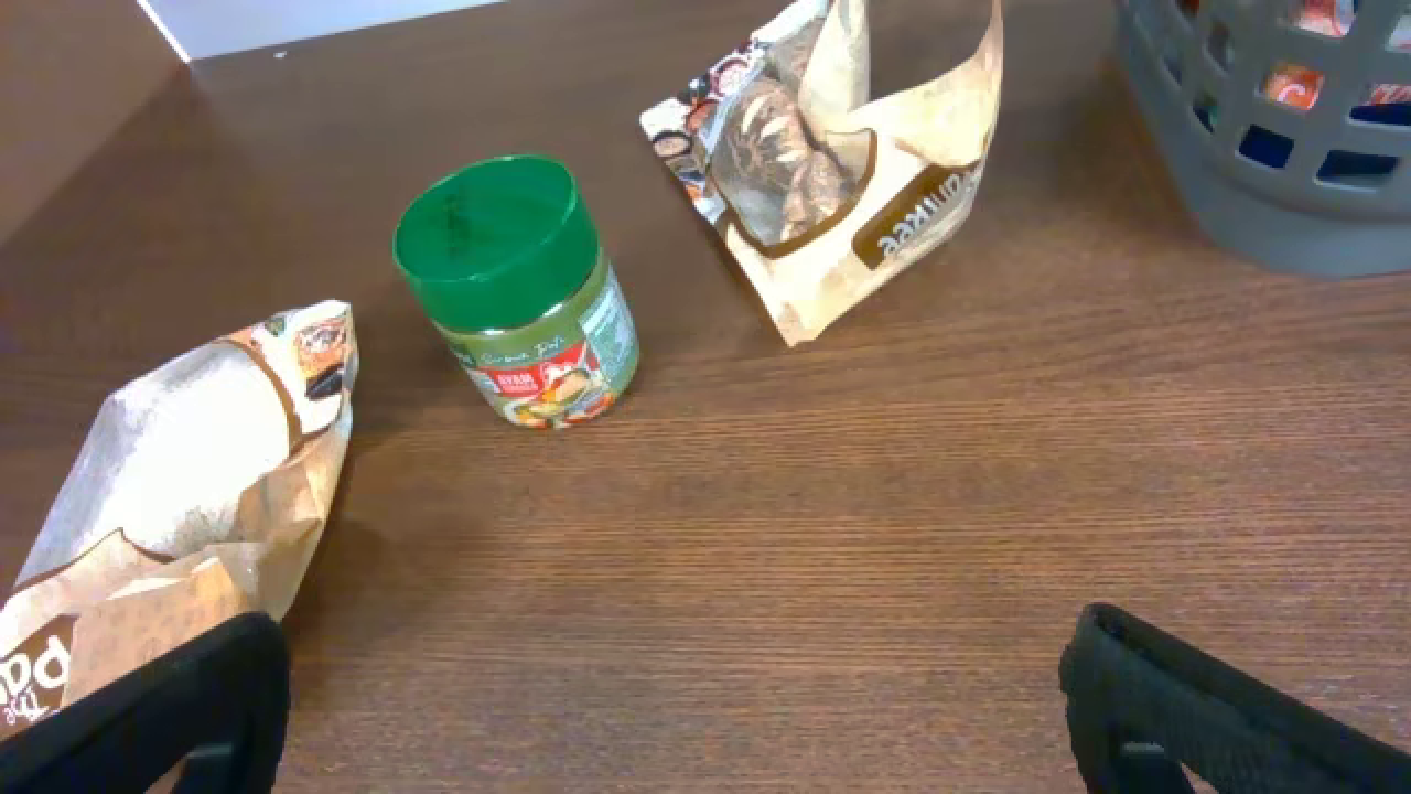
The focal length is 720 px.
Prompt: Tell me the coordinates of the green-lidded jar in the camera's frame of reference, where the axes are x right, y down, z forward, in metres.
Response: (-0.064, -0.043, 0.221)

